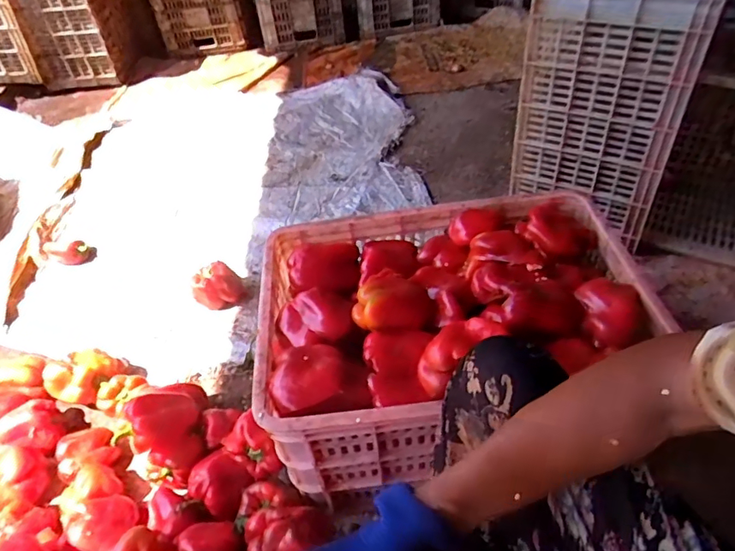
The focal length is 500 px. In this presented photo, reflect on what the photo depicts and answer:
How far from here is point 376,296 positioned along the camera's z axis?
0.65 m

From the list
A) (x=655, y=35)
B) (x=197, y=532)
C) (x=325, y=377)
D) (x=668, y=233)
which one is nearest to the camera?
(x=325, y=377)

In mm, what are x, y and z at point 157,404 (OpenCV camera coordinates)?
(-319, 196, 765)

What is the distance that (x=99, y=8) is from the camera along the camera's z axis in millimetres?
1897

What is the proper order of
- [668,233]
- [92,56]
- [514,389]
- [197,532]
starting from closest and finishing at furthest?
[514,389] → [197,532] → [668,233] → [92,56]

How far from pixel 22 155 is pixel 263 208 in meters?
0.88

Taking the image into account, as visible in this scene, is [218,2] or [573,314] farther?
[218,2]

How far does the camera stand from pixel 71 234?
1336 millimetres

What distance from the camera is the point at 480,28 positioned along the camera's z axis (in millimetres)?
2087

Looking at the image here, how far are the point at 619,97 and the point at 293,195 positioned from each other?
821mm

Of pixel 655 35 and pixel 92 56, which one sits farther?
pixel 92 56

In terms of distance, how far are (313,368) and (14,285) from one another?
37.42 inches

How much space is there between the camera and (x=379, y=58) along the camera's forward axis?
205.7 centimetres

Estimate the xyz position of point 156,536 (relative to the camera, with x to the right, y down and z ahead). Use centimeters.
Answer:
(-27.4, 33.9, 65.4)

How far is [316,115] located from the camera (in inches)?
65.43

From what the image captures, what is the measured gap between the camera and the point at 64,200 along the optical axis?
1.46 metres

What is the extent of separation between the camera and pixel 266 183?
1436 millimetres

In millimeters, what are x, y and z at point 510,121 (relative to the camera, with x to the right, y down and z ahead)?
(447, -484, 1580)

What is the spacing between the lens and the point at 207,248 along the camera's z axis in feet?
4.25

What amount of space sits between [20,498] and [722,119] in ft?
4.92

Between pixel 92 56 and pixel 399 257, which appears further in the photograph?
pixel 92 56

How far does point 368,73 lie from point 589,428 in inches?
64.50

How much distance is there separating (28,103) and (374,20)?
56.67 inches
